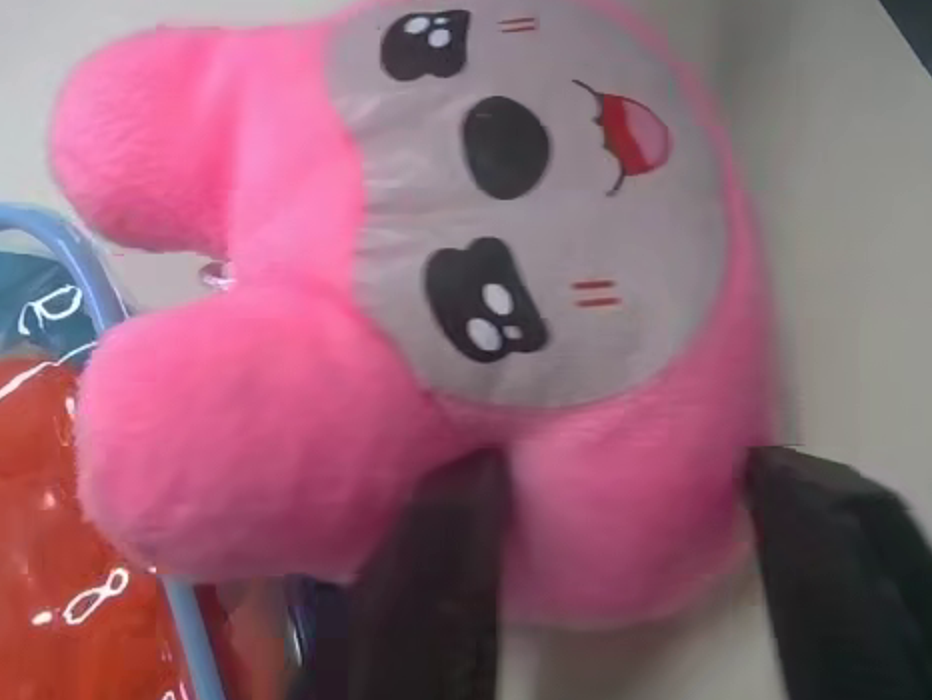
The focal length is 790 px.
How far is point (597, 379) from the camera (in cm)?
9.7
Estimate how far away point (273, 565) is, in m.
0.098
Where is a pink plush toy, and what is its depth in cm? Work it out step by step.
Position in the image: (463, 189)
Edge pixels: (106, 338), (761, 282)
Size in pixels = sqrt((761 - 106)^2 + (338 - 282)^2) = 657 px
True size: about 8.2 cm
Depth = focal length * true size / size in pixels = 790 * 8.2 / 657 = 9.9 cm
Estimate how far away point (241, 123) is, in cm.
10.9
